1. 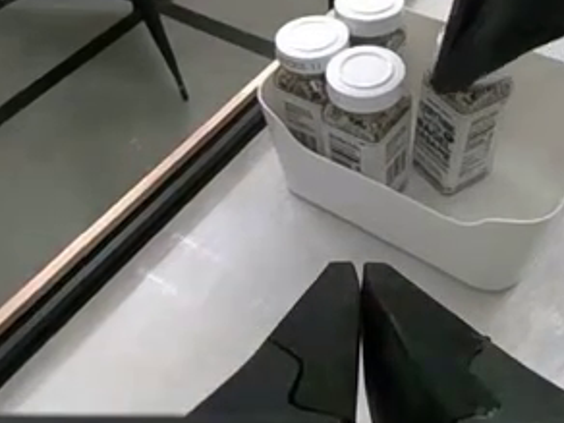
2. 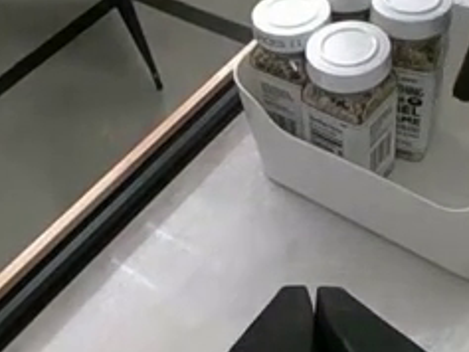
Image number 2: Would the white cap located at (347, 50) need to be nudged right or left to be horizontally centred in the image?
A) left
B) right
A) left

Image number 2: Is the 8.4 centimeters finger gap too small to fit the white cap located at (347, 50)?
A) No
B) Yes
A) No

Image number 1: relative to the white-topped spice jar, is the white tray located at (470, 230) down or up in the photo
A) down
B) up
A) down

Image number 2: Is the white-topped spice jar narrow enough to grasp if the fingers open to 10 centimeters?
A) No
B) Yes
B) Yes

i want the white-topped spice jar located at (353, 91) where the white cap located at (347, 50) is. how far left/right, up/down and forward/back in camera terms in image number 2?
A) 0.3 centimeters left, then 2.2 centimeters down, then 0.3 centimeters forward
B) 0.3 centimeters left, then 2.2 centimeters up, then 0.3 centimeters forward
B) 0.3 centimeters left, then 2.2 centimeters up, then 0.3 centimeters forward

